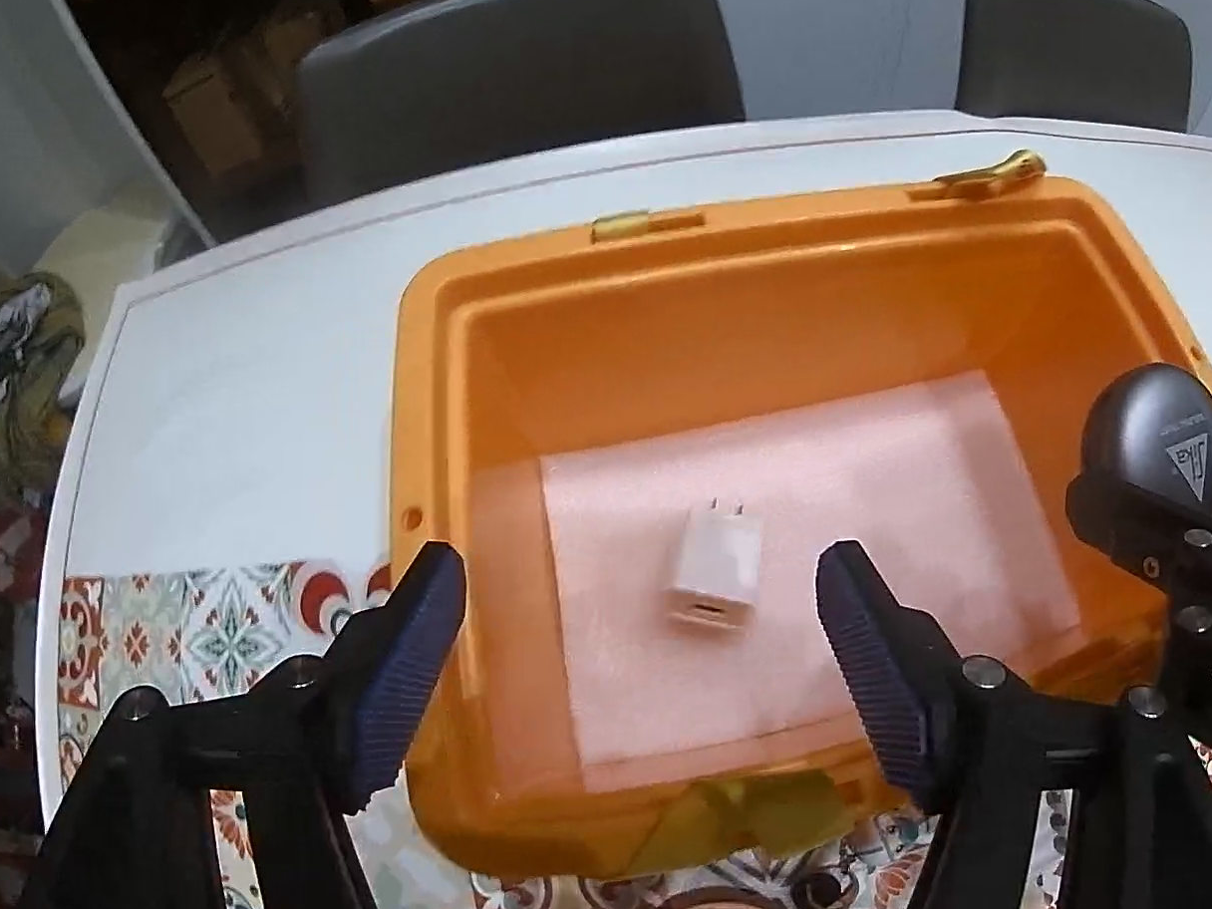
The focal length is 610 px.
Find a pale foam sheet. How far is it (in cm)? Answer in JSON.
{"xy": [898, 474], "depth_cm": 29.3}
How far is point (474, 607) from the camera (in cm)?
16.2
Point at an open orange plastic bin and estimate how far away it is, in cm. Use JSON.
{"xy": [440, 355], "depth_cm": 19.2}
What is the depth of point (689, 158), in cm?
44.2
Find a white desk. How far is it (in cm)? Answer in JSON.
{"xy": [250, 355], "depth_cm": 38.1}
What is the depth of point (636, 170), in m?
0.438
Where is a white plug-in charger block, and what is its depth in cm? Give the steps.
Location: (711, 571)
Edge pixels: (676, 555), (759, 573)
Apparent size = sqrt((759 - 676)^2 + (573 - 555)^2) = 85 px
Actual size: about 3.6 cm
Distance from the camera = focal length * actual size / apparent size = 610 * 3.6 / 85 = 25.8 cm
